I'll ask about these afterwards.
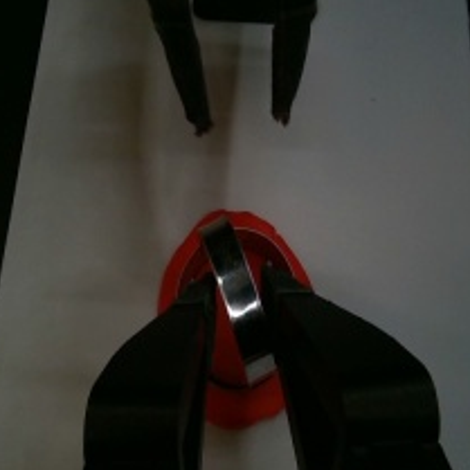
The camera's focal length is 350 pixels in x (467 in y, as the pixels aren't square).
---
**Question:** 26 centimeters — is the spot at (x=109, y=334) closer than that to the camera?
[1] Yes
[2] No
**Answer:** [1] Yes

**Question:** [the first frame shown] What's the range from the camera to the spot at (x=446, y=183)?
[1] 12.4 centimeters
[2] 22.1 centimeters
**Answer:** [2] 22.1 centimeters

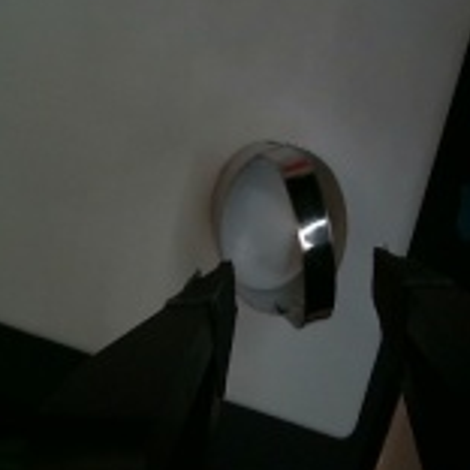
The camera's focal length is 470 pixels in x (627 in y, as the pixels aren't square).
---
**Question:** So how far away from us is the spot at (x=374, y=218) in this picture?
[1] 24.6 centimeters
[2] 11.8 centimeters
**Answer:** [1] 24.6 centimeters

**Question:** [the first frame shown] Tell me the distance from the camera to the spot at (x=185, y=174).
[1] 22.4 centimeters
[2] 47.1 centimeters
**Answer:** [1] 22.4 centimeters

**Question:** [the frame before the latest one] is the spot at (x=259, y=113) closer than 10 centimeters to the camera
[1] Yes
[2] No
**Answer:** [2] No

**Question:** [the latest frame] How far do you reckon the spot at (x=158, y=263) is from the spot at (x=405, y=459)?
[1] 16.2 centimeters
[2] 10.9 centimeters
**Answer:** [1] 16.2 centimeters

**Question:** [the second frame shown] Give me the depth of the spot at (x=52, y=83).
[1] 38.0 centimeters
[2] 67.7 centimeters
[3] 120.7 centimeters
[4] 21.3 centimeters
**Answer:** [4] 21.3 centimeters

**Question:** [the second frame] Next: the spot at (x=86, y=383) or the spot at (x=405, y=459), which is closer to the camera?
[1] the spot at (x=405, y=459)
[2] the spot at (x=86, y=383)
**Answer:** [2] the spot at (x=86, y=383)

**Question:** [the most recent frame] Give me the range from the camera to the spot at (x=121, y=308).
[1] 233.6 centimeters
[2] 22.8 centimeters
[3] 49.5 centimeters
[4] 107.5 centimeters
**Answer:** [2] 22.8 centimeters

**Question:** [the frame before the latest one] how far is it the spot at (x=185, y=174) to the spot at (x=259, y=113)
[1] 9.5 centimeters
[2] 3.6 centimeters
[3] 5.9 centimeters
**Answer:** [3] 5.9 centimeters

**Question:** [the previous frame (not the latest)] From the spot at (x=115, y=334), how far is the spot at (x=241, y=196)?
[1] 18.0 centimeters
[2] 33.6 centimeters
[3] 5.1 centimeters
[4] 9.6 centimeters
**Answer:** [4] 9.6 centimeters

